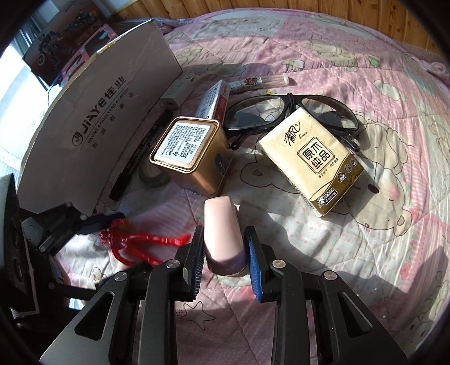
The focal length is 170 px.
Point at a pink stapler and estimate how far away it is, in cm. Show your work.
Pixel: (222, 225)
Edges: (204, 240), (242, 234)
Size in pixels = sqrt((242 - 204)**2 + (240 - 234)**2) = 38 px
Real size ~ 2.4 cm
Distance = focal length * real size / size in pixels = 170 * 2.4 / 38 = 10.7 cm
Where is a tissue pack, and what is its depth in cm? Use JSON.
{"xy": [309, 166], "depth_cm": 11.3}
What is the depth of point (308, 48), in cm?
20.2
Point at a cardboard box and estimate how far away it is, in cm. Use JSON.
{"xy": [92, 118], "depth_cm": 15.5}
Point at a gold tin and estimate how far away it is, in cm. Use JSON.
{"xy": [191, 157], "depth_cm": 11.5}
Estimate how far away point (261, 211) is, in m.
0.137
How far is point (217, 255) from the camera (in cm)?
9.5
